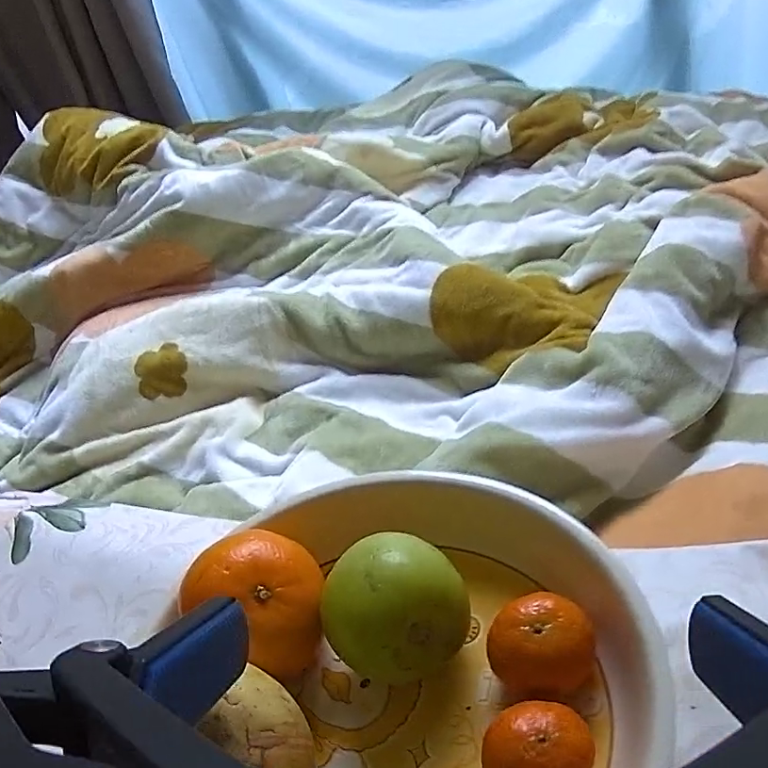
To pick up the large green apple @ (393, 596), how wide is it across? Round it.
To grasp the large green apple @ (393, 596), the gripper must open about 5 cm.

Depth to the large green apple @ (393, 596), please. Round it.
Looking through the camera, the large green apple @ (393, 596) is about 23 cm away.

Work out how far the fruit bowl @ (387, 740) is from the camera's viewpoint. Round it.
The camera is separated from the fruit bowl @ (387, 740) by 23 cm.

Straight-line distance, the fruit bowl @ (387, 740) to the large green apple @ (393, 596)? Round it.
As the crow flies, the fruit bowl @ (387, 740) to the large green apple @ (393, 596) is 6 cm.

